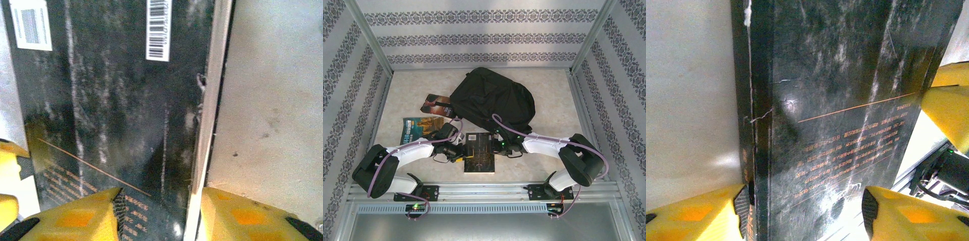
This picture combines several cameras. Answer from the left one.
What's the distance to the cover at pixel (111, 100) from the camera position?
~9.4 cm
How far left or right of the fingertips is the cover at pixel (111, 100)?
2.4 cm to the left
